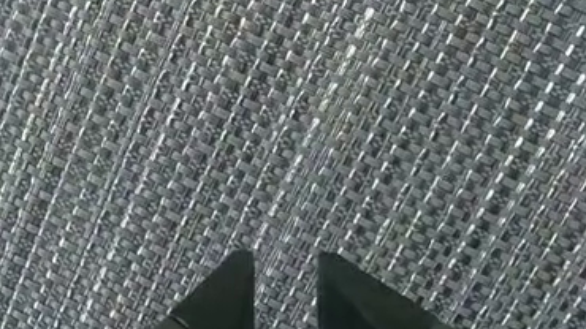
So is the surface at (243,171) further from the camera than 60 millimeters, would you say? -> Yes.
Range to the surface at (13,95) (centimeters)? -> The camera is 13.9 centimeters from the surface at (13,95).
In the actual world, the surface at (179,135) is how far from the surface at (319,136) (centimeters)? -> The distance is about 3.9 centimeters.
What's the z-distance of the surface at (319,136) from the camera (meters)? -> The camera is 0.144 meters from the surface at (319,136).
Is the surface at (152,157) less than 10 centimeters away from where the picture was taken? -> No.
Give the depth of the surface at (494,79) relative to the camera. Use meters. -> Close to 0.144 meters.
